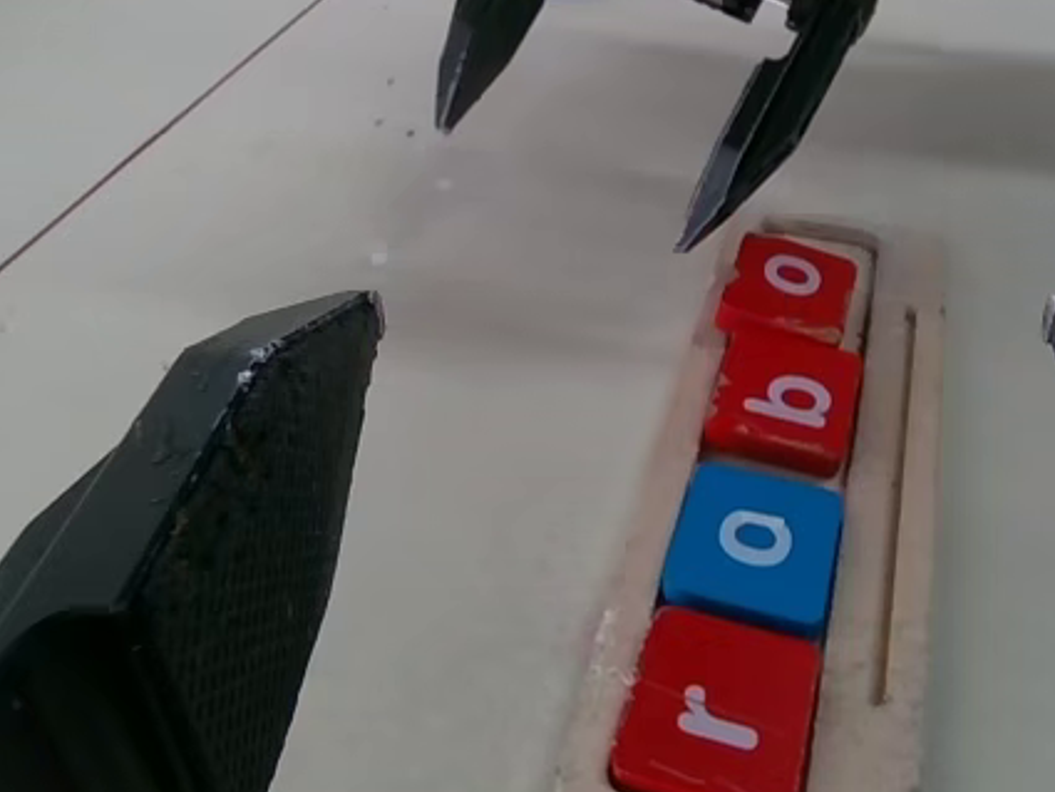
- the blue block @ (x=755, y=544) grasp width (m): 0.031
